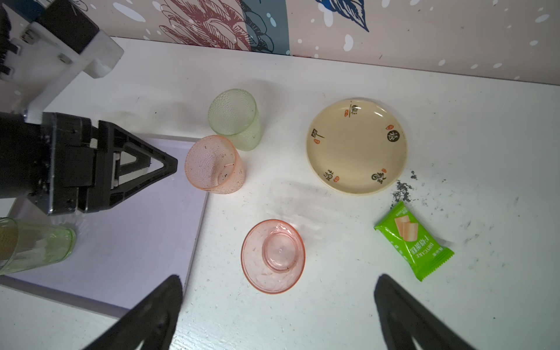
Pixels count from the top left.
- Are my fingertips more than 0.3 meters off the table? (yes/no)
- No
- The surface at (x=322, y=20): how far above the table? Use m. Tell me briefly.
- The surface at (x=322, y=20) is 0.052 meters above the table.
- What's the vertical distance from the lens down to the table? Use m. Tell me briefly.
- The lens's height over the table is 0.311 meters.
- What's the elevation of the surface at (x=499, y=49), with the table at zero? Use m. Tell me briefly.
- Measured up from the table, the surface at (x=499, y=49) is at 0.032 meters.
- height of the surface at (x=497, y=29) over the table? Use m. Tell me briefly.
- Relative to the table, the height of the surface at (x=497, y=29) is 0.058 meters.
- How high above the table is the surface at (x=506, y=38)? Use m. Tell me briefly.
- The surface at (x=506, y=38) is 0.048 meters above the table.
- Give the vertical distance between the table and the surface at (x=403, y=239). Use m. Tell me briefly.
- Relative to the table, the height of the surface at (x=403, y=239) is 0.018 meters.
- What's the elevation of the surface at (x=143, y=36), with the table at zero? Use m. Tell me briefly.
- Relative to the table, the height of the surface at (x=143, y=36) is 0.000 meters.
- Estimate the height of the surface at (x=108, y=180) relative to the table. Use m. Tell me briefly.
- Relative to the table, the height of the surface at (x=108, y=180) is 0.180 meters.
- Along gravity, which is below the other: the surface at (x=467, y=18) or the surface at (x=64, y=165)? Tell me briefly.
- Of the surface at (x=467, y=18) and the surface at (x=64, y=165), the surface at (x=467, y=18) is lower.
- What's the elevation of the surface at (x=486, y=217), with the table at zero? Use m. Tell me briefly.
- Relative to the table, the height of the surface at (x=486, y=217) is 0.000 meters.
